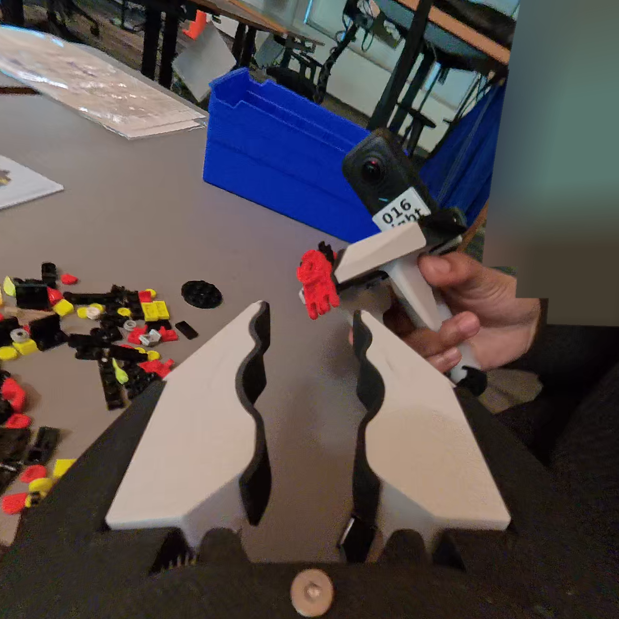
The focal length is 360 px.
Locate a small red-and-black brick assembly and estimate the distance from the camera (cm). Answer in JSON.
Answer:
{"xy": [316, 282], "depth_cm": 16.3}

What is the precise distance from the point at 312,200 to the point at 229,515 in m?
0.443

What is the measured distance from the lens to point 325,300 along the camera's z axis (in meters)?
0.158

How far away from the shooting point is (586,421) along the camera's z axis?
21.9 cm

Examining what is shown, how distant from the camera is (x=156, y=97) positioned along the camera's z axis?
25.03 inches

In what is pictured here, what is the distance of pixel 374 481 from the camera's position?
0.067m

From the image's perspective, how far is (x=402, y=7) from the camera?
4.809 feet

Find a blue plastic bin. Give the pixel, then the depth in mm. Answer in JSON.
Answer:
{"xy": [284, 150], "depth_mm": 434}

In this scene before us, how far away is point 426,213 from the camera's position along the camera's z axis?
28.6cm

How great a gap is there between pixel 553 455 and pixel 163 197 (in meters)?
0.417

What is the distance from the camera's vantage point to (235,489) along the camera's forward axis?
6.5 cm

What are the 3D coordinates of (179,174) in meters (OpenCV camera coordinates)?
(-0.156, -0.160, 0.459)

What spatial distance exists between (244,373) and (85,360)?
0.166m

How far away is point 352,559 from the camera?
17.6 centimetres

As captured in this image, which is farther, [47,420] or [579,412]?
[579,412]

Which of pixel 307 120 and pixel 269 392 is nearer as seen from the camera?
pixel 269 392

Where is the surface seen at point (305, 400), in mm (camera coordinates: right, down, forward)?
(-3, 67, 258)

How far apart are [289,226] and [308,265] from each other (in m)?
0.315

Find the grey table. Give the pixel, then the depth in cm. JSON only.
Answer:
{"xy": [130, 196], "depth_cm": 37.7}

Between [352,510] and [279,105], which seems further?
[279,105]
